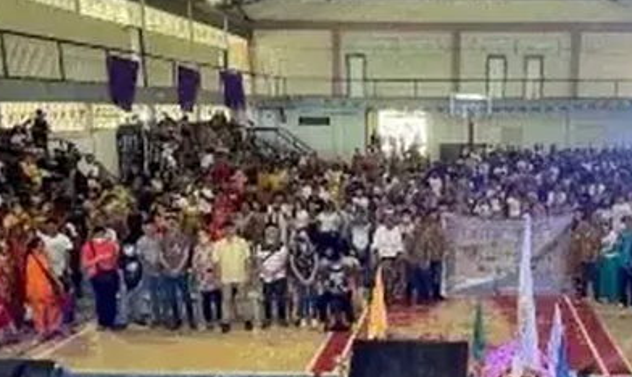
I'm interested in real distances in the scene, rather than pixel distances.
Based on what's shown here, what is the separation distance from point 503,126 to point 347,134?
6.90 meters

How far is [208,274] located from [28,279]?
204 centimetres

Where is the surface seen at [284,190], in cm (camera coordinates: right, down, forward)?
(-56, 5, 1445)

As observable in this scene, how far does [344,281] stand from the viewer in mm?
9487

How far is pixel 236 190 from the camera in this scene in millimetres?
14937

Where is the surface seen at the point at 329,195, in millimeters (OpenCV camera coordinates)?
(285, 129, 12452)

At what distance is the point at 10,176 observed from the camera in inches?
506

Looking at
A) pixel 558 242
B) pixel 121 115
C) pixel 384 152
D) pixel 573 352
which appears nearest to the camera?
pixel 573 352

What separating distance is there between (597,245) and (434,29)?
70.0 ft

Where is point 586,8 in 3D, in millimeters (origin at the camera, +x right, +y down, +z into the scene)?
(11589, -7776, 28912)

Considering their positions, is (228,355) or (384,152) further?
(384,152)

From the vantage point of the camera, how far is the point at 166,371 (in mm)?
8332

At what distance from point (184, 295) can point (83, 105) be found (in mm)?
10348

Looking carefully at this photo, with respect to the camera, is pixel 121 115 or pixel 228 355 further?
pixel 121 115

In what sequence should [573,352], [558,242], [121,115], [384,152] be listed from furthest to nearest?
1. [384,152]
2. [121,115]
3. [558,242]
4. [573,352]

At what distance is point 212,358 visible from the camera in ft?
28.4

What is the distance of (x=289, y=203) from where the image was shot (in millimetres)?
11732

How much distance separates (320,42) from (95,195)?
1961cm

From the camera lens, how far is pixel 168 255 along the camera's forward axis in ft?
31.3

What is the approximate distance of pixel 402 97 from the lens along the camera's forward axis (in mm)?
28924

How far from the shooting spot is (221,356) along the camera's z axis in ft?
28.5

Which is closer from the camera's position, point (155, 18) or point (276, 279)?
point (276, 279)

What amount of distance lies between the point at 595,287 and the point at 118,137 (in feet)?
42.2
